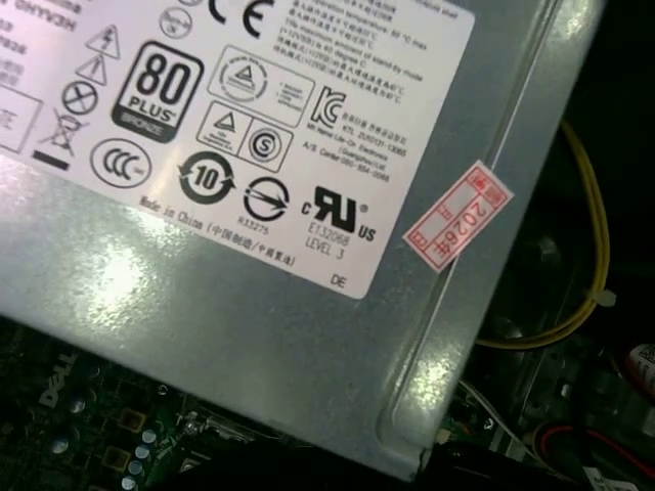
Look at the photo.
the power supply at 205,327 → the sticker at 456,217 length (centimeters): 3.6
deeper object, the sticker at 456,217 vs pixel 477,442: pixel 477,442
depth at pixel 114,27 (centimeters): 5.3
the power supply at 205,327 depth (from camera) (centimeters): 5.2
sensor-to-pixel 44,31 distance (centimeters): 5.2
depth at pixel 418,286 (centimeters): 5.4
farther one between pixel 130,383 and pixel 439,48: pixel 130,383
measured depth of pixel 396,24 (centimeters): 5.5
